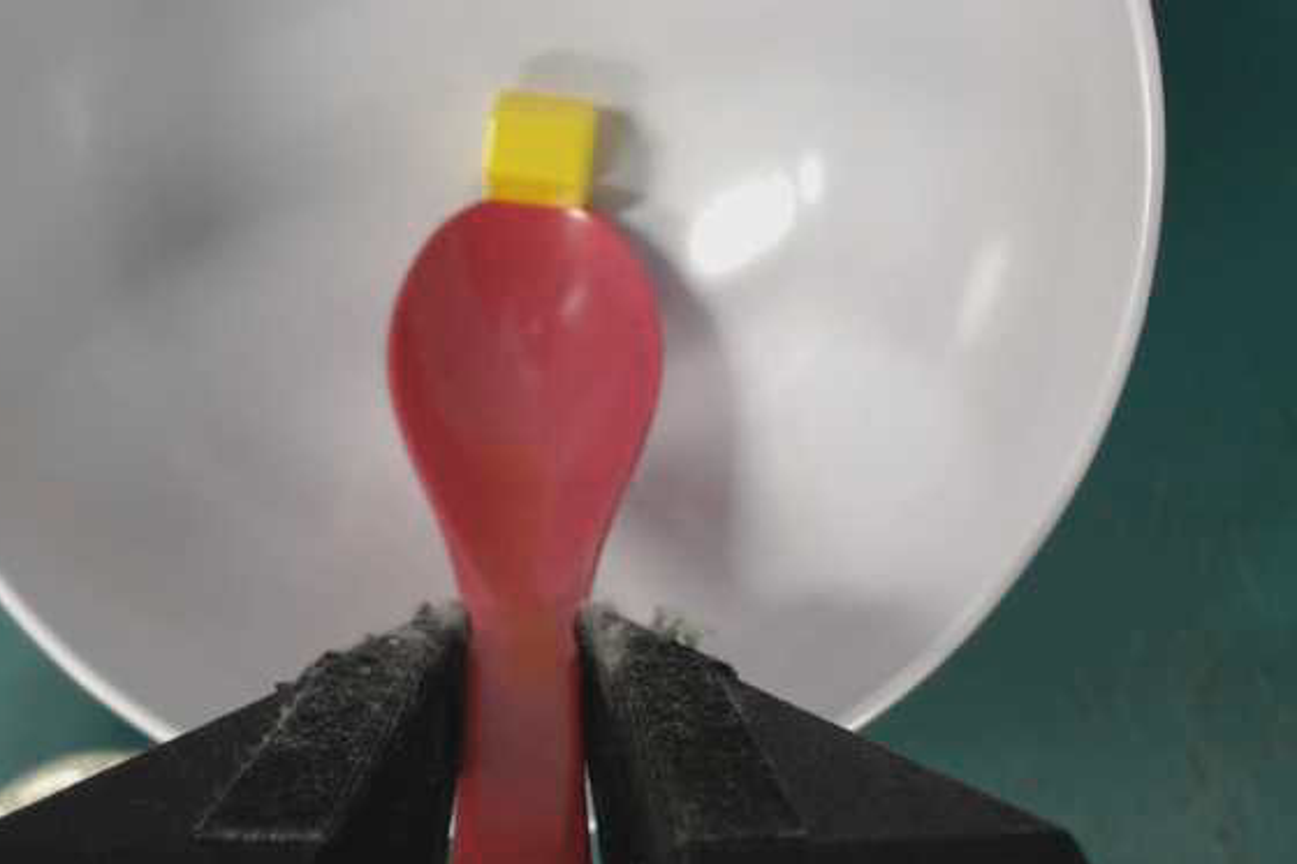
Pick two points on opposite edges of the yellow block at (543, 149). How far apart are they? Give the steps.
Real span ≈ 1.5 cm
Endpoints: (484, 144), (594, 155)
Span in pixels = √((594 − 484)² + (155 − 144)²) = 111 px
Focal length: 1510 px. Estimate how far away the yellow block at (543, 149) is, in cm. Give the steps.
Distance = focal length × real span ÷ span in pixels = 1510 × 1.5 ÷ 111 = 20.4 cm
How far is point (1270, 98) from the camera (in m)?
0.223
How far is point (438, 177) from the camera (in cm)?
22.4
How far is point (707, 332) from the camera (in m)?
0.224
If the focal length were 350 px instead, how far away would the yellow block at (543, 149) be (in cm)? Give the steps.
Distance = focal length × real span ÷ span in pixels = 350 × 1.5 ÷ 111 = 4.7 cm
